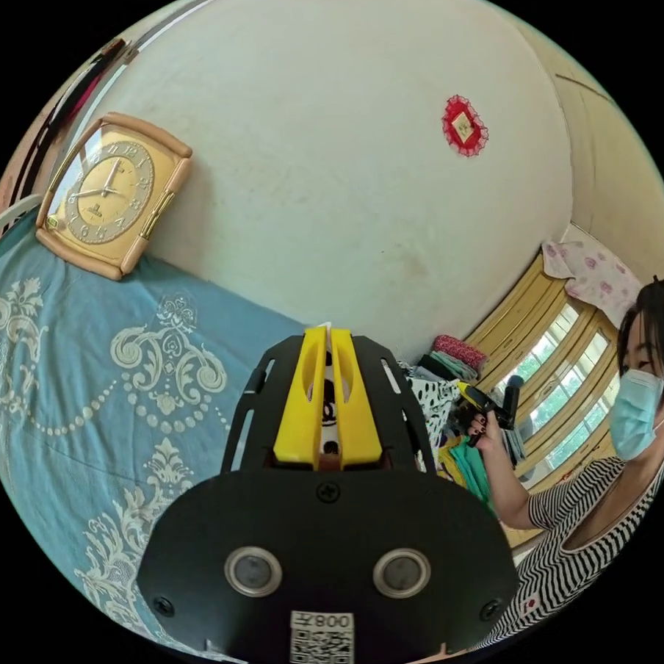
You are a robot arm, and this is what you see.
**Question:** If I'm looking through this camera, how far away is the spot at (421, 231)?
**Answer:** ~891 mm.

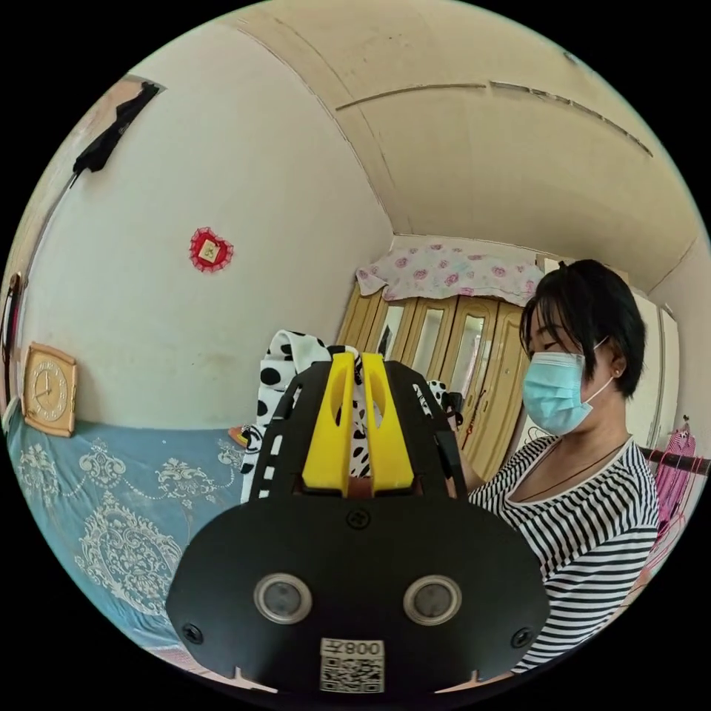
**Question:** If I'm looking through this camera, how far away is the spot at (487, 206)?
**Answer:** ~1940 mm.

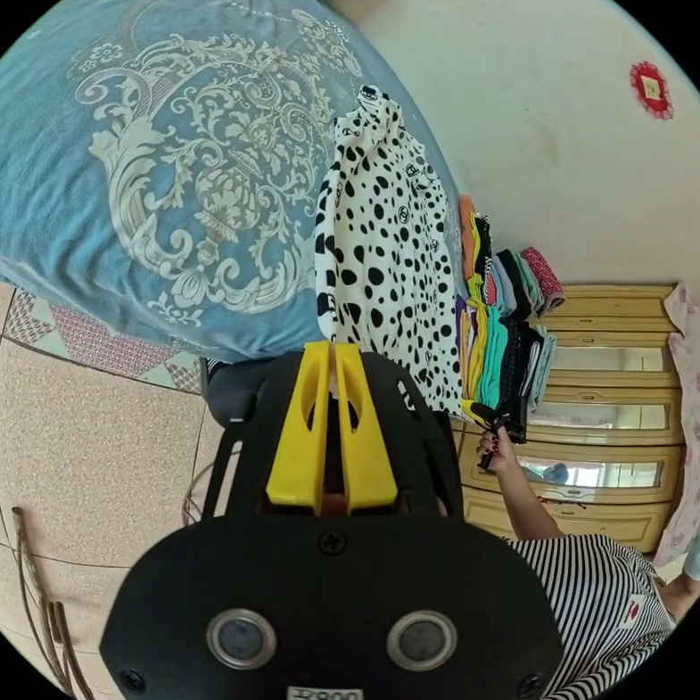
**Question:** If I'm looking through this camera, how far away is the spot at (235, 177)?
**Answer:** ~228 mm.

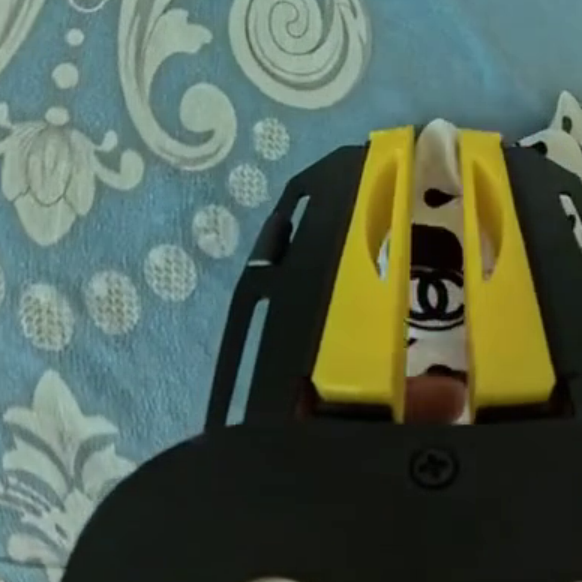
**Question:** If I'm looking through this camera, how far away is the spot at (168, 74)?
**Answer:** ~168 mm.

